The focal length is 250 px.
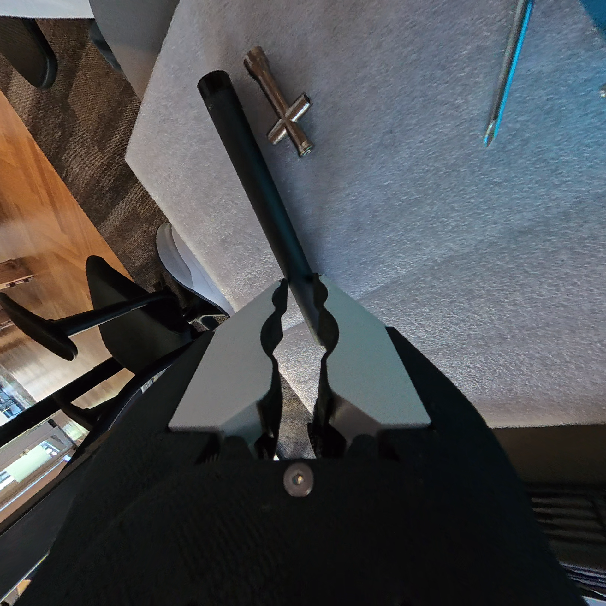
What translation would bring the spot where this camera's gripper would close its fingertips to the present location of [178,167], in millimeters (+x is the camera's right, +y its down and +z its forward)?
(-82, -78, 17)

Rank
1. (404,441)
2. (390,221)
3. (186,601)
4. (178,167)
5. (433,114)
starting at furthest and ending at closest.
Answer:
1. (178,167)
2. (390,221)
3. (433,114)
4. (404,441)
5. (186,601)

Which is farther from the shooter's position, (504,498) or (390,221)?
(390,221)

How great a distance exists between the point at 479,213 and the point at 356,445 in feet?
0.35

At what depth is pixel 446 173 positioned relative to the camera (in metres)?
0.11

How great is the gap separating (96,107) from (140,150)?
1.46 metres

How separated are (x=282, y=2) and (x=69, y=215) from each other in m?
2.23

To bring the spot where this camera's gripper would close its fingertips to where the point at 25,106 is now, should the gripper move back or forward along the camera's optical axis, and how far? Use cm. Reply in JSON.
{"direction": "forward", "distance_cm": 119.8}

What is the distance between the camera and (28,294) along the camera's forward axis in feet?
9.48

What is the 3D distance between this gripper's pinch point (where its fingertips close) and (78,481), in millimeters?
482

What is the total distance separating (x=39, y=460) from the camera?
4206 mm

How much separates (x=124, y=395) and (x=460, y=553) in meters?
0.80

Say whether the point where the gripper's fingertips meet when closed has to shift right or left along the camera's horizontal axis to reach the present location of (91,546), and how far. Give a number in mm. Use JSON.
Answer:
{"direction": "left", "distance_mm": 34}

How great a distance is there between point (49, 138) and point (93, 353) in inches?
87.47

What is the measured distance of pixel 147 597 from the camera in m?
0.04

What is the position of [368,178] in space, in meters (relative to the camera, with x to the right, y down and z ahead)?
(0.031, -0.059, 0.122)

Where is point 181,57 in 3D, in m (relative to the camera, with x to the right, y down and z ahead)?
(-0.064, -0.129, 0.133)

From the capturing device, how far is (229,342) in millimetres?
90

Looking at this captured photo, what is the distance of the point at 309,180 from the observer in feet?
0.44

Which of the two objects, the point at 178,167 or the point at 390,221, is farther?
the point at 178,167

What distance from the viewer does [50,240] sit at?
1986 millimetres

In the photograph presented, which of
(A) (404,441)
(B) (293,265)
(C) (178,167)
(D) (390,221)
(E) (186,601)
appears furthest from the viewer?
(C) (178,167)

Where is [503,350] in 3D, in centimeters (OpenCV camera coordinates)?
(10.4, 2.5, 13.1)

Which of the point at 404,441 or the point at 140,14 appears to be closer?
the point at 404,441

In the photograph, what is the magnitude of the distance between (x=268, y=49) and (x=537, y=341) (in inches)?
7.29

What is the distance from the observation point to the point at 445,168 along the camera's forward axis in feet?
0.35

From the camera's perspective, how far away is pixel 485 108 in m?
0.09
